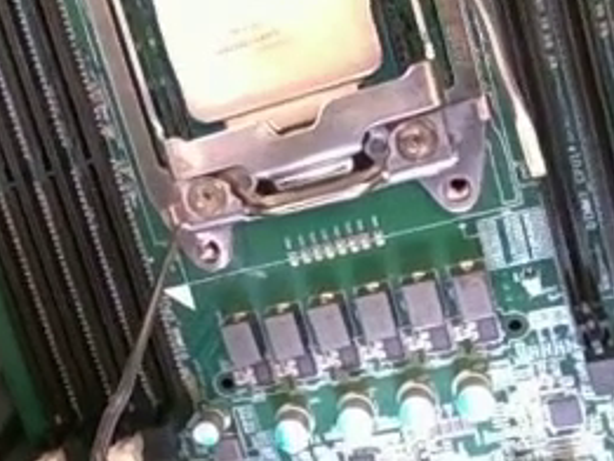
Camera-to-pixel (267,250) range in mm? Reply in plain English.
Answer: I'd say 211 millimetres.
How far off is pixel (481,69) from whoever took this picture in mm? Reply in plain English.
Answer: That's 195 millimetres.
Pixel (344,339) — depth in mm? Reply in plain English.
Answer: Pixel (344,339) sits about 207 millimetres away.
